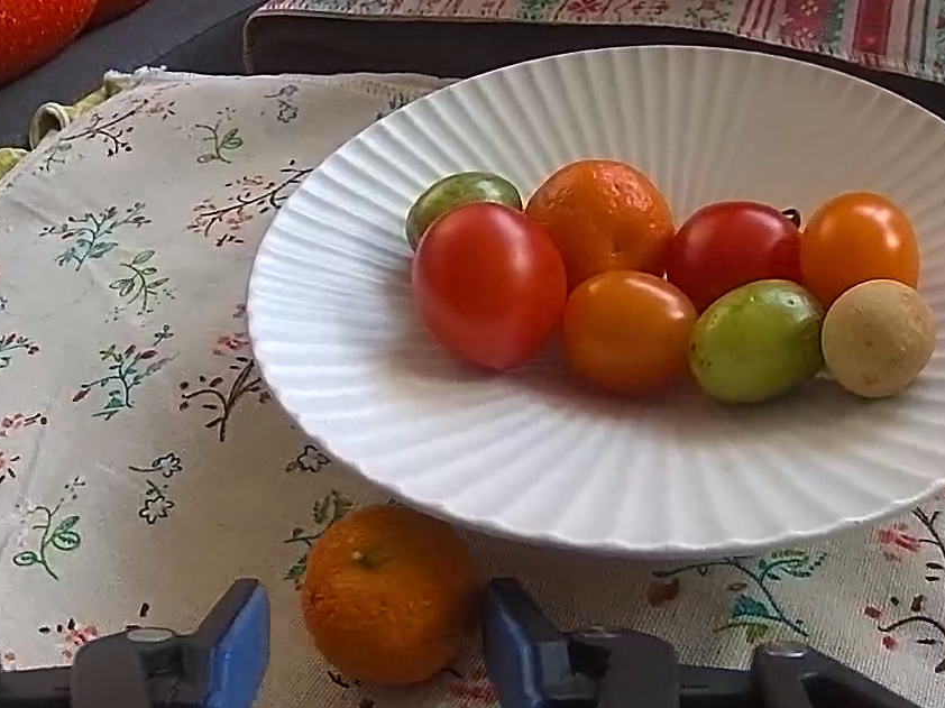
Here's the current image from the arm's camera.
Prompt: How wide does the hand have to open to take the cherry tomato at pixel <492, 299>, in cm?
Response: Just about 3.8 cm.

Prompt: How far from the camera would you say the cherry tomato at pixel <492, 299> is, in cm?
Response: That's 19.2 cm.

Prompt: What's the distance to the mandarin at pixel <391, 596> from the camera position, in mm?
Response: That's 143 mm.

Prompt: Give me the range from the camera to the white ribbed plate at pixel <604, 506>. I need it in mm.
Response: Around 149 mm.

